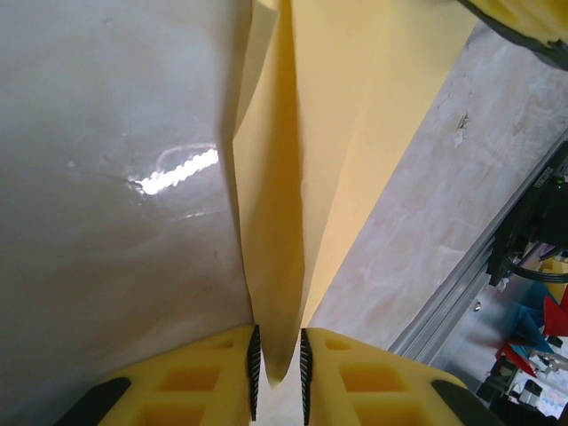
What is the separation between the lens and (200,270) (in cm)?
7.3

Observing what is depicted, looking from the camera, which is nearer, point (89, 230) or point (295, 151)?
point (89, 230)

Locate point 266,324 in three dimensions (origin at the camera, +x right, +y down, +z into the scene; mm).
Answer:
(-3, 29, 92)

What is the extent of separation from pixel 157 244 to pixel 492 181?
0.722 ft

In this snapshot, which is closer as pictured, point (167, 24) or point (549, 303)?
point (167, 24)

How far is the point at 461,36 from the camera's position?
0.387 ft

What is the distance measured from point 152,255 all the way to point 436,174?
0.125 m

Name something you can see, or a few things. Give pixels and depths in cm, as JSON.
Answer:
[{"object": "rail", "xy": [461, 284], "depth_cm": 25.7}]

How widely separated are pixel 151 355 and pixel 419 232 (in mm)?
126

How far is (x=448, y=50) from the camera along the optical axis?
0.378 ft

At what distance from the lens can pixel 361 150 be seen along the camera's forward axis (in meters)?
0.101

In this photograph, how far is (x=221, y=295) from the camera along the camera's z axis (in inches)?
3.17

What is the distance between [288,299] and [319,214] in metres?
0.024

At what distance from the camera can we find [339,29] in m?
0.075

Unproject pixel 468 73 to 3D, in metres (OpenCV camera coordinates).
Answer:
(0.074, -0.056, 0.135)

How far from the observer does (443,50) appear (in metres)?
0.113

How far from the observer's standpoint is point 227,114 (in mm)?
65

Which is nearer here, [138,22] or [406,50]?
[138,22]
